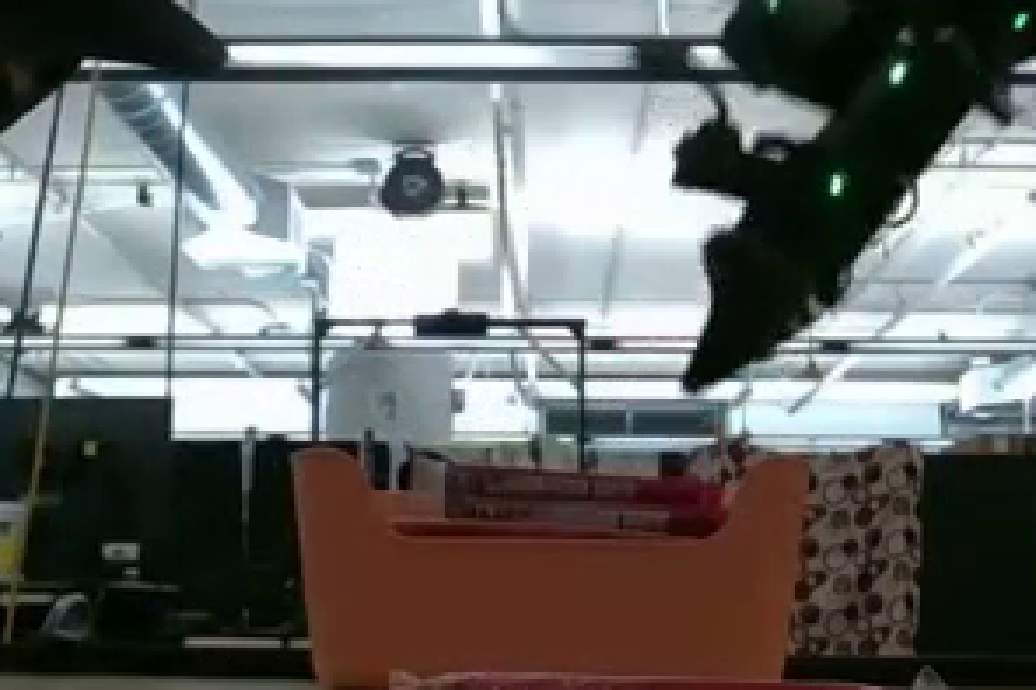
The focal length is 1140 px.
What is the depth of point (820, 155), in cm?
58.1
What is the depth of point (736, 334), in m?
0.608
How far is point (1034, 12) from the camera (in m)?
0.544
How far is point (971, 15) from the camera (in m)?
0.538
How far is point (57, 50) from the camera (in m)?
0.343
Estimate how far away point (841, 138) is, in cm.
57.4
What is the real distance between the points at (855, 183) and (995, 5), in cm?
9.8
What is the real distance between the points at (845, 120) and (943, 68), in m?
0.050
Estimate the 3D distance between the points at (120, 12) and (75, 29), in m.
0.015
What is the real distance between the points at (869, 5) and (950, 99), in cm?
6.9
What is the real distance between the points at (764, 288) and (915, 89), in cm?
12.8
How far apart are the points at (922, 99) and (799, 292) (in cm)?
12.0
